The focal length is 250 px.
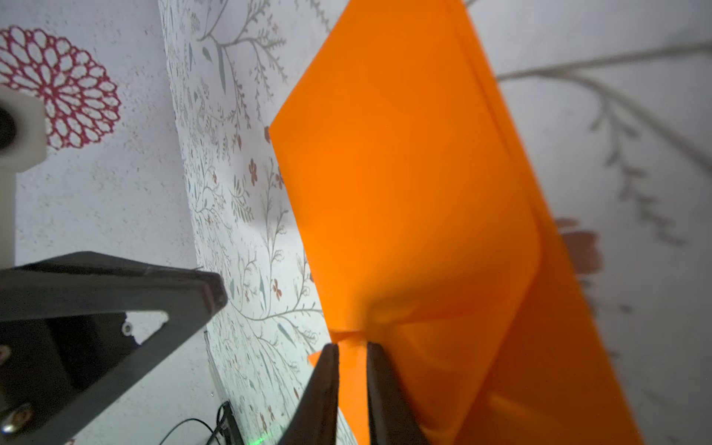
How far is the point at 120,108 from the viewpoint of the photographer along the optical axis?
458 mm

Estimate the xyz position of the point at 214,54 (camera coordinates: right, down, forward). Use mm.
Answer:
(-118, -127, 208)

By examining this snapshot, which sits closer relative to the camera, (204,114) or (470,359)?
(470,359)

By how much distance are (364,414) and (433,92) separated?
120mm

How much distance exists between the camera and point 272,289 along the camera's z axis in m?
0.18

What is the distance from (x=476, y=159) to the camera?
57mm

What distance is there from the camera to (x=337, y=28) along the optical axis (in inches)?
3.44

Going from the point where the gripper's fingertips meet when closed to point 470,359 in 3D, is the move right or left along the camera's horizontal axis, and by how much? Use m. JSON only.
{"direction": "right", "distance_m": 0.031}

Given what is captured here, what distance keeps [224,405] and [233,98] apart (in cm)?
49.2

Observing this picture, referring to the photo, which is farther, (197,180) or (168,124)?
(168,124)

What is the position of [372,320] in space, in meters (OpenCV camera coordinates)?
(0.007, 0.037, 0.095)

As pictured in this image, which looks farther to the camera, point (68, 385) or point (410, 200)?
point (68, 385)

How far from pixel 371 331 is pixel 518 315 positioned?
0.06m

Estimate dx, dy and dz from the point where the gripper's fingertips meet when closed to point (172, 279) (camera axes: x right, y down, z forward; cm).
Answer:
(-7.3, -2.7, 0.6)

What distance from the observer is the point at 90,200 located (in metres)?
0.45

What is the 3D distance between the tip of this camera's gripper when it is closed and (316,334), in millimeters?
47

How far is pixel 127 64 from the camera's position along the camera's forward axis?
45.6 centimetres

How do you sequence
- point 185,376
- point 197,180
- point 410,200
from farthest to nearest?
point 185,376 → point 197,180 → point 410,200

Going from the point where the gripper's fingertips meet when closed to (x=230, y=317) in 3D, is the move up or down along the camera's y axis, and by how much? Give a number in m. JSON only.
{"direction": "down", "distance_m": 0.071}

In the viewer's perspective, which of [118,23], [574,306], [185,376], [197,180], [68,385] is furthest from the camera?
[185,376]

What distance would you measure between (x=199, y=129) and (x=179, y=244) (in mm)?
354

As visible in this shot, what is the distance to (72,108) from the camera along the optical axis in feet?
1.39

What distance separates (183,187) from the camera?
53.6 centimetres

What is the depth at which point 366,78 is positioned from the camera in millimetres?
80

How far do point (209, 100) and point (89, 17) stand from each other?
0.41 m

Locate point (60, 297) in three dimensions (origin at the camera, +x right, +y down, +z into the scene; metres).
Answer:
(-0.103, 0.027, 0.087)

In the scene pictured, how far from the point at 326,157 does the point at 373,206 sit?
32mm
